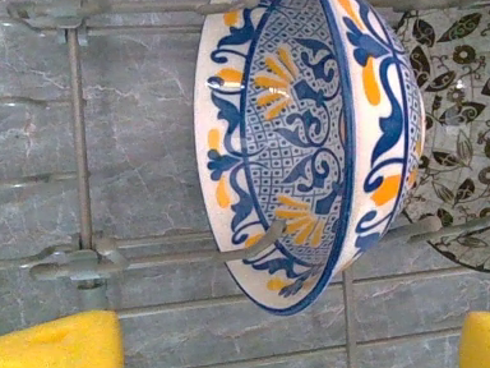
does the gripper's pointing line pass within 40 millimeters of the dish rack @ (91, 257)
True or false? -> false
How far are the gripper fingertips from the bowl @ (309, 125)? Answer in a sentence. -> The distance separating the bowl @ (309, 125) from the fingertips is 130 millimeters.
How far past the fingertips, in the pointing direction, is the dish rack @ (91, 257)? Answer in a sentence. -> The gripper's remaining advance to be level with the dish rack @ (91, 257) is 86 millimeters.
